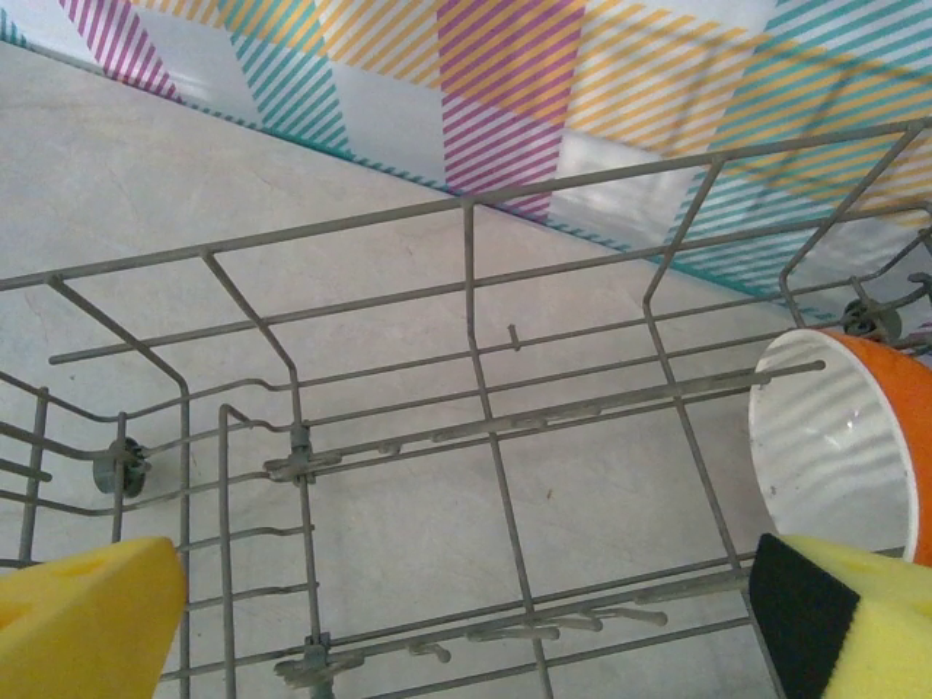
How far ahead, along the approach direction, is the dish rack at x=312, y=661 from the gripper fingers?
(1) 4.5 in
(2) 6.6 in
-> 1
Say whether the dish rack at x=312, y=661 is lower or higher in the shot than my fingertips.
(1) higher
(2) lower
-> 2
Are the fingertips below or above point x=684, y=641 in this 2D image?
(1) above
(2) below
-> 1
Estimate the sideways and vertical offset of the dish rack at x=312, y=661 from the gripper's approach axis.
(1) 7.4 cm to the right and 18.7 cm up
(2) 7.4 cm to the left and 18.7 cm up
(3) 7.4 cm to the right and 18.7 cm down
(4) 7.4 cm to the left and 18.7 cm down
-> 4
